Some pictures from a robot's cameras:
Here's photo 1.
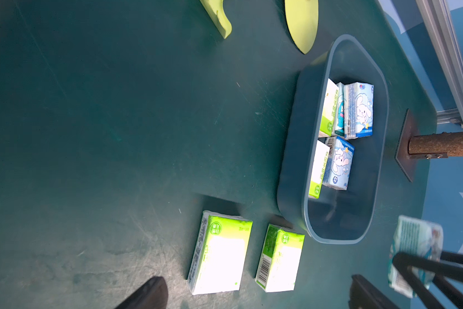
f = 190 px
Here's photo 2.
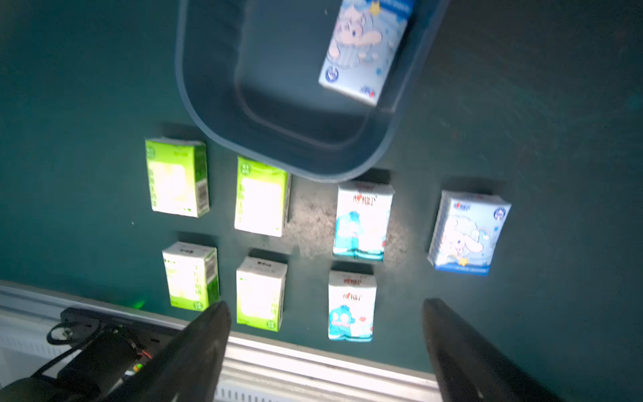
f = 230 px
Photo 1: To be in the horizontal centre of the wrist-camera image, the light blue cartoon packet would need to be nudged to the left.
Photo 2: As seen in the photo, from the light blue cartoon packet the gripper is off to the left.
